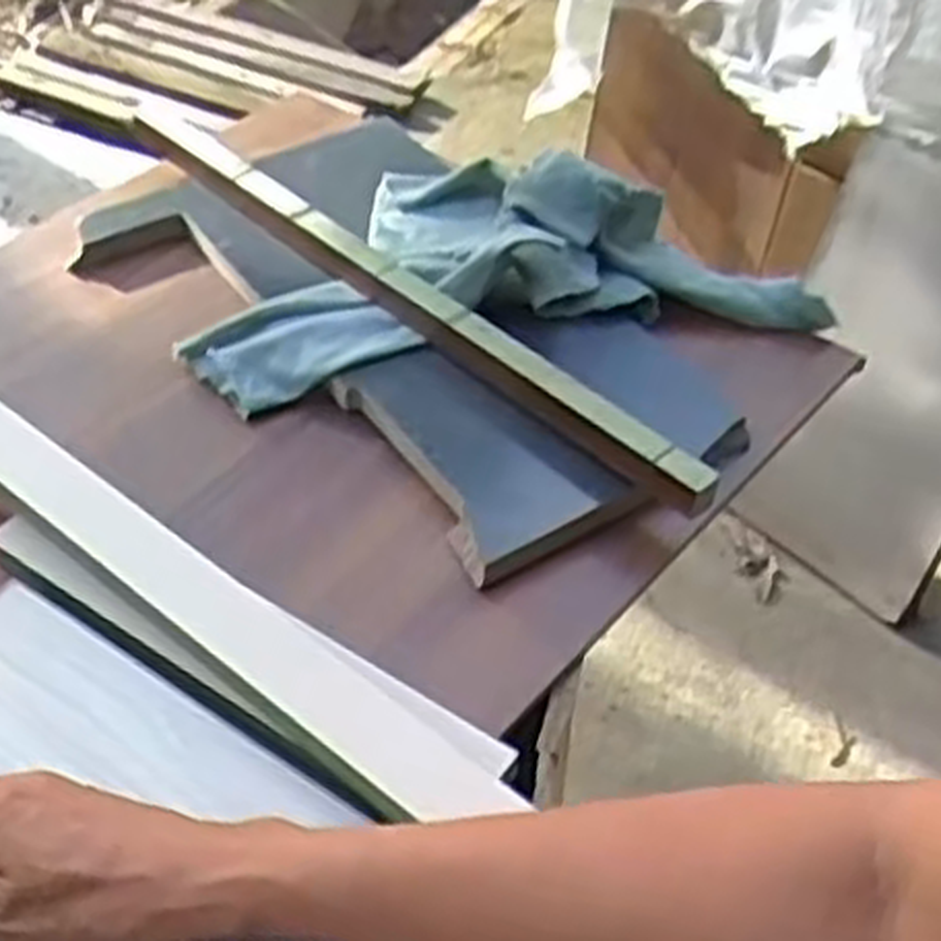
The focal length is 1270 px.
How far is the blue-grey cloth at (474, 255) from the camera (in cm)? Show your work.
Opposite edges: (195, 375), (803, 283)
Real size: about 36.0 cm
Size in the image = sqrt((803 - 195)^2 + (375 - 283)^2) = 615 px
Distance = focal length * real size / size in the image = 1270 * 36.0 / 615 = 74.3 cm
